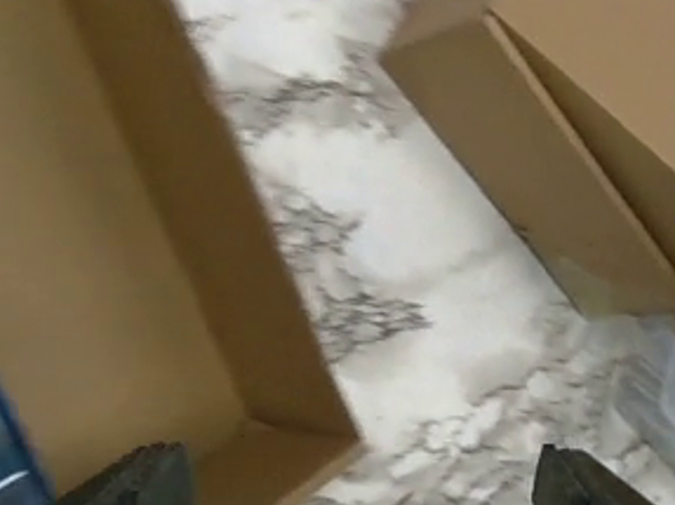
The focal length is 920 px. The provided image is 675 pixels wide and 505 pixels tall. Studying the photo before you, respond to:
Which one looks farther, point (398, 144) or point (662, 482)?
point (662, 482)

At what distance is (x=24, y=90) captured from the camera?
0.954ft

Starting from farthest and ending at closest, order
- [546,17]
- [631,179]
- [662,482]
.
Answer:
1. [662,482]
2. [631,179]
3. [546,17]

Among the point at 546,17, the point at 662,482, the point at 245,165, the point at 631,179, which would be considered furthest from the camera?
the point at 662,482

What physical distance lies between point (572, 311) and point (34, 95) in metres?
0.29

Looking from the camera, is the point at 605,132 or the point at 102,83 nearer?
the point at 102,83

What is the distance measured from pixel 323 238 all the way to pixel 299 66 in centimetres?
6.7

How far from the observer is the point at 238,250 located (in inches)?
11.12

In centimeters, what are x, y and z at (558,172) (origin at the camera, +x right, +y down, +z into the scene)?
(9.5, -3.4, 39.6)

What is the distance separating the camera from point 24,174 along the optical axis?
0.29 metres

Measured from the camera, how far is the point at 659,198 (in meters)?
0.39

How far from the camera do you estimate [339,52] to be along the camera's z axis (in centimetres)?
38.4

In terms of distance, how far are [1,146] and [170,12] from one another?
6.9 cm

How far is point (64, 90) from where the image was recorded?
299 millimetres

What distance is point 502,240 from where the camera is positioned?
0.44 metres

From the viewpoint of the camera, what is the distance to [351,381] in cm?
36.8

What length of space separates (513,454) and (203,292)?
193 millimetres

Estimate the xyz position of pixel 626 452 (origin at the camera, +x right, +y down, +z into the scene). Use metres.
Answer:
(0.160, 0.110, 0.491)

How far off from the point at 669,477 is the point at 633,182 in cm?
21.8

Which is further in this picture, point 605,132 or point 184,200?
point 605,132

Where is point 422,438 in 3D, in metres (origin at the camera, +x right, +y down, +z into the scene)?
(0.037, 0.080, 0.389)

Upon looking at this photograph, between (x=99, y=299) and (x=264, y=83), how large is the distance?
110 millimetres

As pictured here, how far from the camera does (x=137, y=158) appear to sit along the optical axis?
12.04 inches
